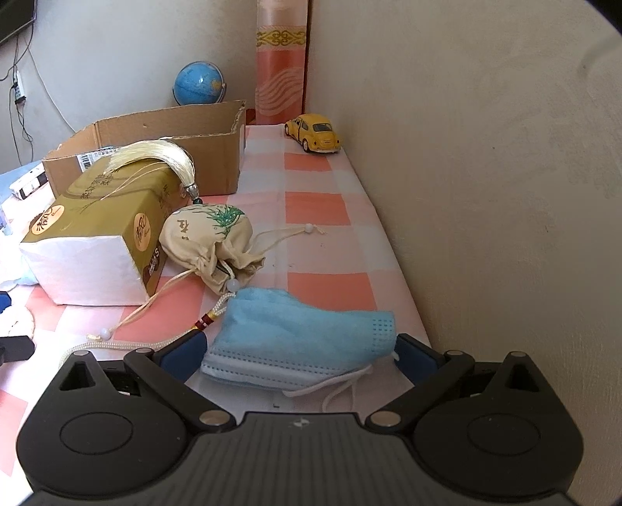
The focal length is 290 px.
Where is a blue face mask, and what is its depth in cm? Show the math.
Pixel: (275, 341)
Edge pixels: (219, 331), (371, 363)
Span in the image = √((371 − 219)² + (363 − 331)²) = 155 px
Real span ≈ 7.0 cm
Distance from the camera = focal length × real span ÷ span in the image = 290 × 7.0 ÷ 155 = 13.1 cm
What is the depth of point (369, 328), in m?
0.121
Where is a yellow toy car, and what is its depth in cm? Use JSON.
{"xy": [311, 130], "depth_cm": 35.1}
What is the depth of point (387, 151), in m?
0.238
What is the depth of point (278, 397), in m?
0.131
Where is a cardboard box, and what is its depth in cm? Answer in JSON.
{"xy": [93, 250], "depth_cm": 13.3}
